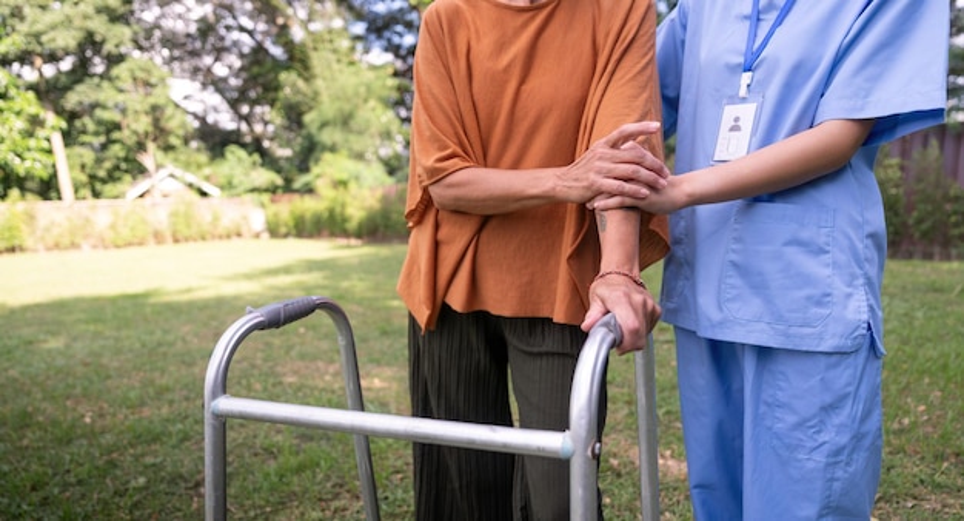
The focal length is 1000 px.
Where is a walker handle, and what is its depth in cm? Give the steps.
Pixel: (285, 312)
Edge pixels: (248, 312), (317, 302)
Span in the image = sqrt((317 - 248)^2 + (312 - 302)^2) = 70 px
Physical span ≈ 10.8 cm
Distance = focal length * physical span / span in the image = 1000 * 10.8 / 70 = 154.3 cm
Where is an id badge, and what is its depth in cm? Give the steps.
Pixel: (736, 128)
Edge pixels: (723, 161), (749, 96)
Span in the image = sqrt((749 - 723)^2 + (161 - 96)^2) = 70 px
Physical span ≈ 10.7 cm
Distance = focal length * physical span / span in the image = 1000 * 10.7 / 70 = 152.9 cm
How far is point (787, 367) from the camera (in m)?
1.531
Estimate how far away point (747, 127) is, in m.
1.534
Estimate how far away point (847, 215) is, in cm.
152.1
